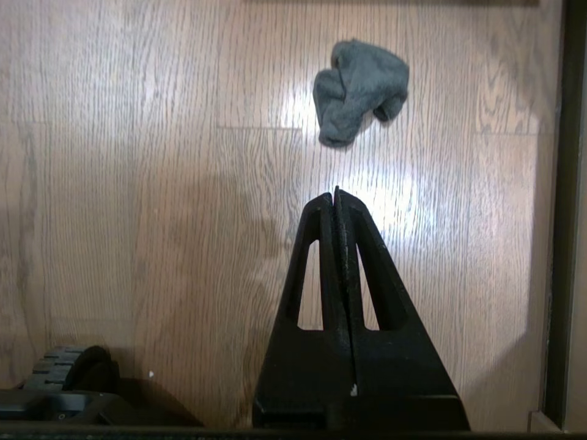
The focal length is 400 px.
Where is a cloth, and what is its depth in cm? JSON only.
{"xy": [359, 88], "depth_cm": 50.8}
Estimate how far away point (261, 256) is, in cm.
58.9
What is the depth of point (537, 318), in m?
0.586
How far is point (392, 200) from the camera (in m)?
0.583
